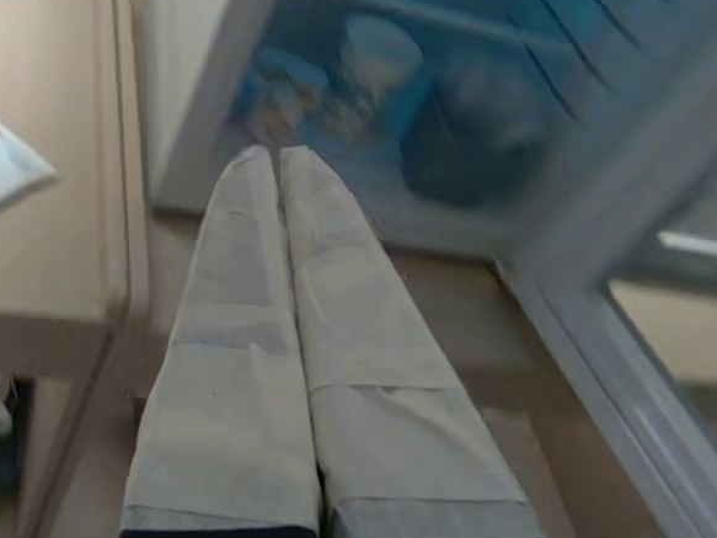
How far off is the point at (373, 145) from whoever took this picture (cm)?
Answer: Around 77.8 centimeters
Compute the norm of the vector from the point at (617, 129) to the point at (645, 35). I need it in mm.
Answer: Around 77 millimeters
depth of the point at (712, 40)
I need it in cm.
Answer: Around 63.4 centimeters
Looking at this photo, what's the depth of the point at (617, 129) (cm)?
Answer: Around 70.1 centimeters
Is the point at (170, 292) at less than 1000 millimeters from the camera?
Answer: Yep
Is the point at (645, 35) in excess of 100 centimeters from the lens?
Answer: Nope
